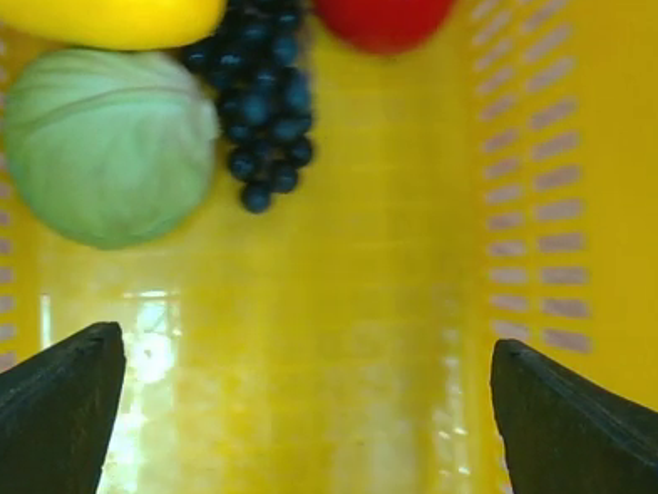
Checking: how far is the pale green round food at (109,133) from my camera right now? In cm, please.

It's about 28.4 centimetres away.

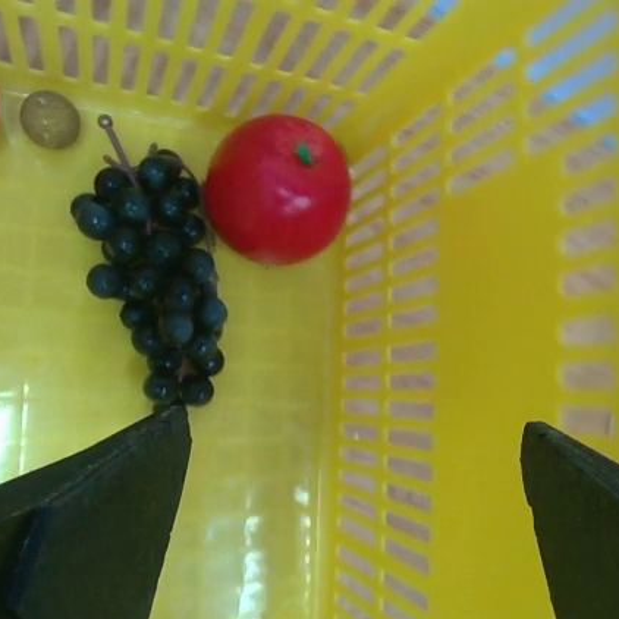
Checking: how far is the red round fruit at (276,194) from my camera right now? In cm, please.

It's about 29.0 centimetres away.

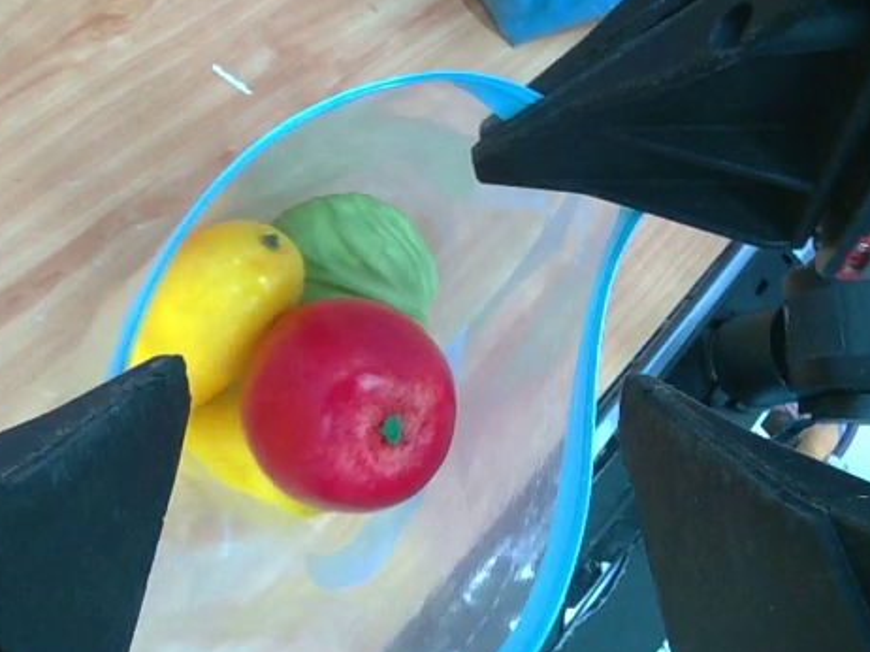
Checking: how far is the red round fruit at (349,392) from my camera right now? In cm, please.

It's about 24.3 centimetres away.

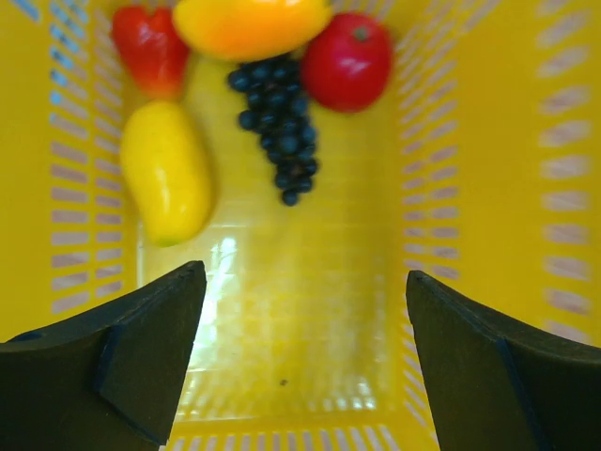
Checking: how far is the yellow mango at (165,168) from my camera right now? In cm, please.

It's about 29.2 centimetres away.

